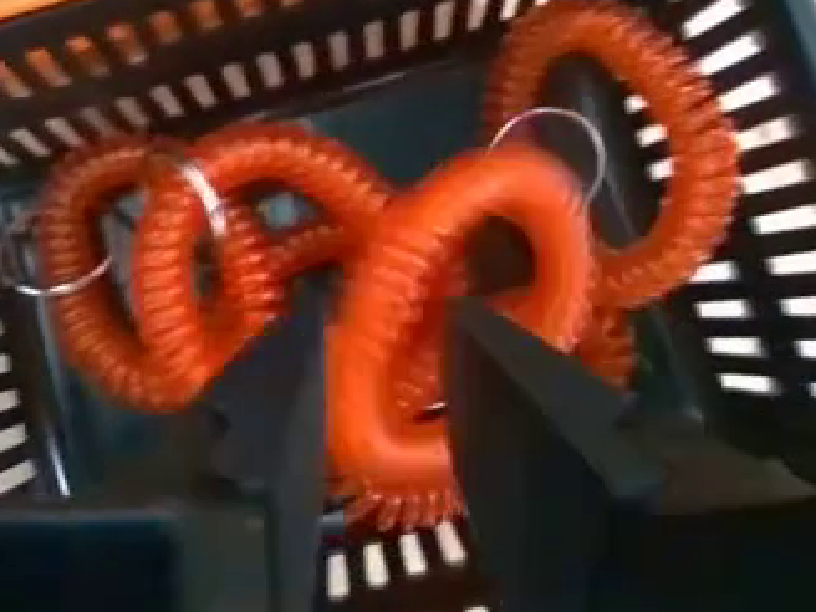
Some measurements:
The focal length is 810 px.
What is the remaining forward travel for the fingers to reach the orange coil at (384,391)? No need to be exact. 2cm
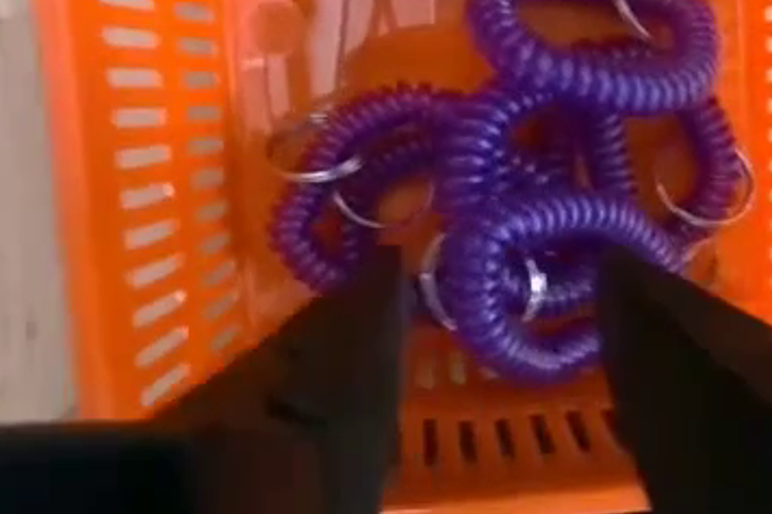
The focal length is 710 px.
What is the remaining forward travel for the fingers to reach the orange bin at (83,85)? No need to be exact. 1cm
